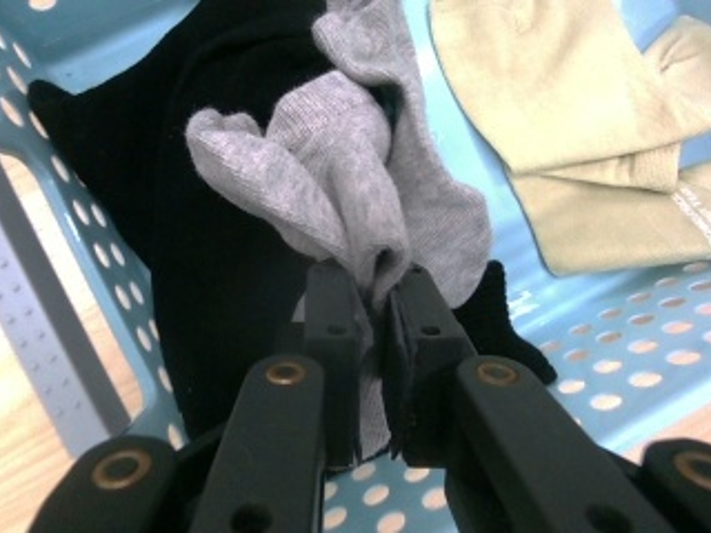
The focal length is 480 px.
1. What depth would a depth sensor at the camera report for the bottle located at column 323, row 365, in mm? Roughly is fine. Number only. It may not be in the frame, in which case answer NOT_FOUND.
NOT_FOUND
2. Kindly provide the distance between the point at column 656, row 232 and the beige sock located at column 605, row 145. (in mm) Roughly is fine. Number only. It may not be in the frame, in which case answer NOT_FOUND.
42
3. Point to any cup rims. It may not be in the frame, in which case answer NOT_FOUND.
NOT_FOUND
4. Locate a grey sock and estimate the distance from the camera (mm). It may not be in the frame, in which case answer NOT_FOUND.
column 352, row 183, 107 millimetres
